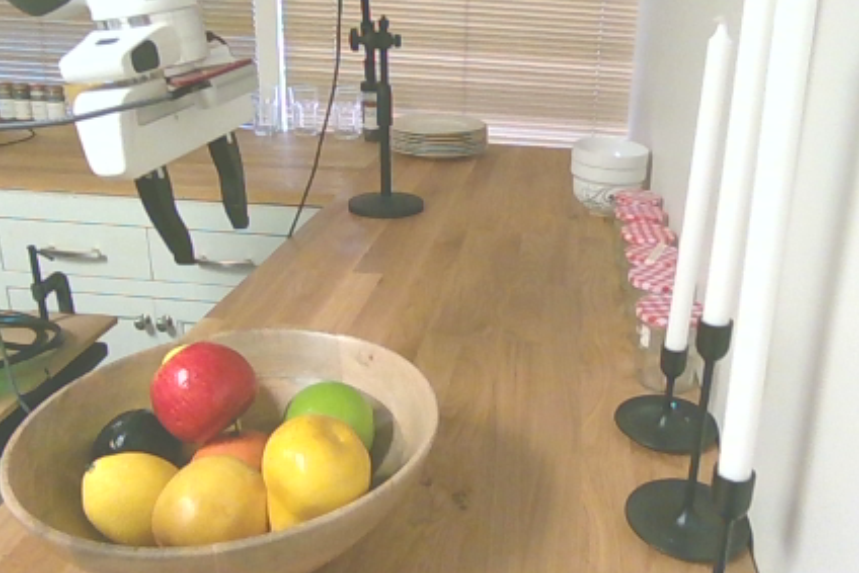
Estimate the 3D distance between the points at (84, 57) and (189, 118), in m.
0.10
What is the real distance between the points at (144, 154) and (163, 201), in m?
0.05
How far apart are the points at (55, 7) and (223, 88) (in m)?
0.15
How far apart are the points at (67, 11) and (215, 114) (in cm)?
14.9
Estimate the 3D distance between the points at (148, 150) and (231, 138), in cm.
12.4
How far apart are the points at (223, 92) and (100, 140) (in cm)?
15.2
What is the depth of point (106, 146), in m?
0.64
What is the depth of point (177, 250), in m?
0.73
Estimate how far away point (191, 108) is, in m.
0.73
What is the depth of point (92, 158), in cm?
65.2
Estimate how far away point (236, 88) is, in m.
0.79
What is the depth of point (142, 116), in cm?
67.2
